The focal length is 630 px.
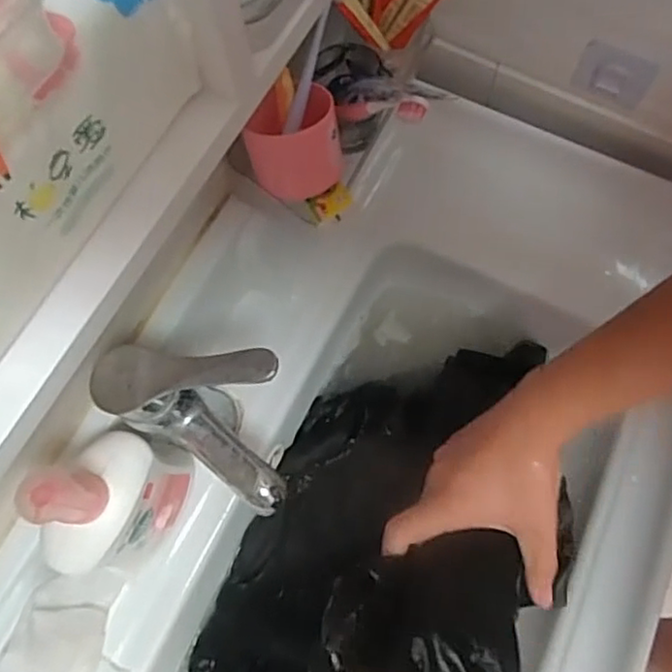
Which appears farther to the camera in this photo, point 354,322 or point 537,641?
point 354,322

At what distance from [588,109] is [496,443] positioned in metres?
0.362

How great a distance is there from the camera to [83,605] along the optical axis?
54.0 cm

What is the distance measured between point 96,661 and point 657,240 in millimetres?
617

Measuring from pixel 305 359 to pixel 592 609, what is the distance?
13.24 inches

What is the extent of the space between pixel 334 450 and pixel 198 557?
0.148 meters

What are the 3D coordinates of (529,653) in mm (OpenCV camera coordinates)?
(165, 260, 549)

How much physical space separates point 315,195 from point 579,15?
0.909 ft

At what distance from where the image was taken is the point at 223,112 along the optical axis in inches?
10.65

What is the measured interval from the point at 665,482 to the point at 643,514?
0.033 meters

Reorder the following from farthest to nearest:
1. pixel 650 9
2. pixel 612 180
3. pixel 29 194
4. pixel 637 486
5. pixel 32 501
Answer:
pixel 612 180
pixel 637 486
pixel 650 9
pixel 32 501
pixel 29 194

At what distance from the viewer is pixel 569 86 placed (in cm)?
58.6

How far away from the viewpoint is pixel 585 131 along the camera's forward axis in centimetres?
60.5

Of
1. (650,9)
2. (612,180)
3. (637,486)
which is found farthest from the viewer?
(612,180)

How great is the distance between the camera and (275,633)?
594 millimetres

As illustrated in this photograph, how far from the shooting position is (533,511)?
0.434 m

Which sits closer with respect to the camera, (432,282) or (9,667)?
(9,667)

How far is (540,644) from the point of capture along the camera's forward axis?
1.800ft

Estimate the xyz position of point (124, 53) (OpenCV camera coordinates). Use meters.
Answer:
(-0.070, -0.096, 0.212)

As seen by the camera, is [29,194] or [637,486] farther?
[637,486]

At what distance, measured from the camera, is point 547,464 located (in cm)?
43.1

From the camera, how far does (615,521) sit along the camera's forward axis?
1.806ft

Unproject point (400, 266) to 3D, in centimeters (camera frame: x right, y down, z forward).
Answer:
(7.0, -7.6, 65.0)
